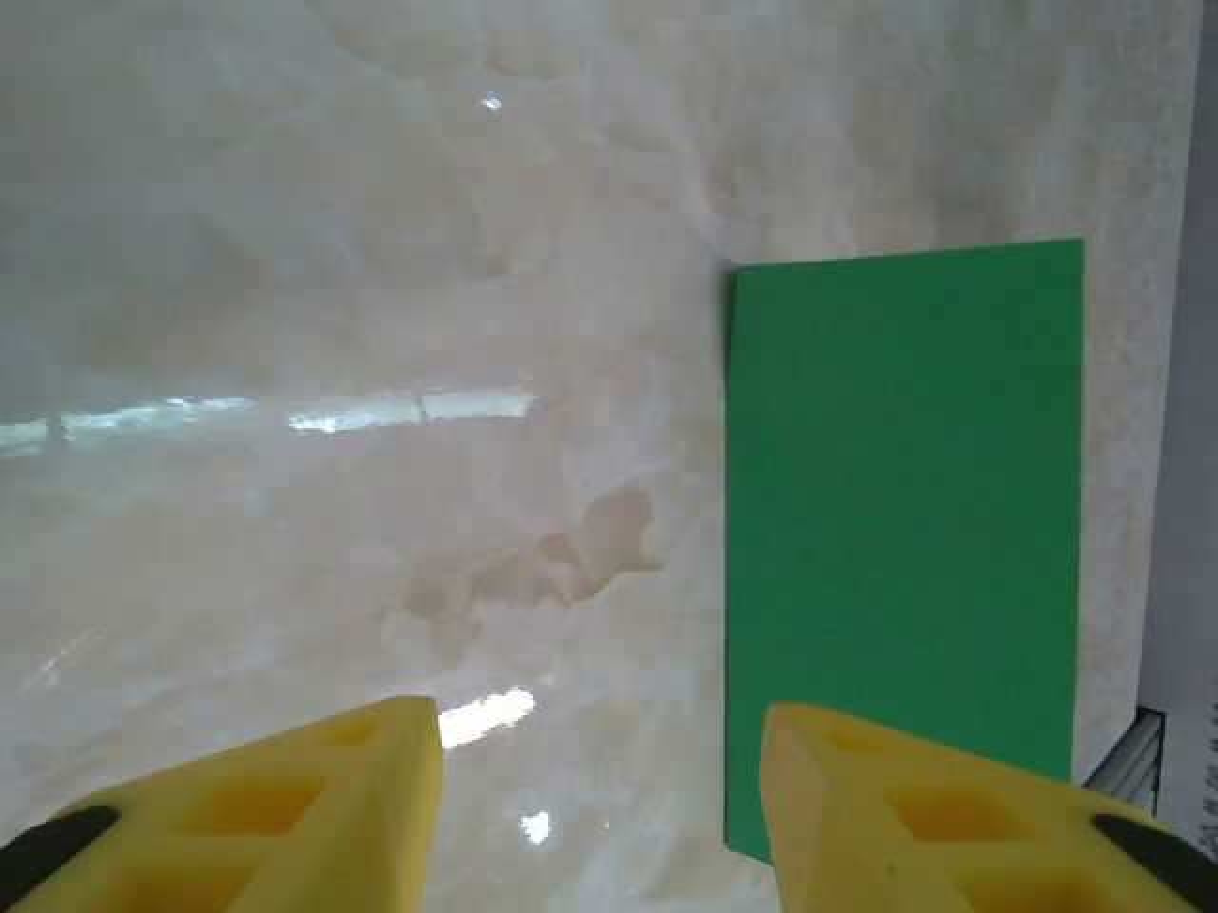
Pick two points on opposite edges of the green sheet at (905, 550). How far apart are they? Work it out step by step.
Real span ≈ 9.3 cm
Edge pixels: (729, 549), (1077, 551)
Span in the image = √((1077 − 729)² + (551 − 549)²) = 348 px
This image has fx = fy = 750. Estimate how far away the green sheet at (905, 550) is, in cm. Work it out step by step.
Depth = focal length × real span / span in the image = 750 × 9.3 / 348 = 20.0 cm
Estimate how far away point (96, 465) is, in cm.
12.3
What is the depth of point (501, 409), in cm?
17.5
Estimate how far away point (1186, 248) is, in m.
0.605
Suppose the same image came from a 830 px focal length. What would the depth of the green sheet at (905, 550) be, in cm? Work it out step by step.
Depth = focal length × real span / span in the image = 830 × 9.3 / 348 = 22.2 cm
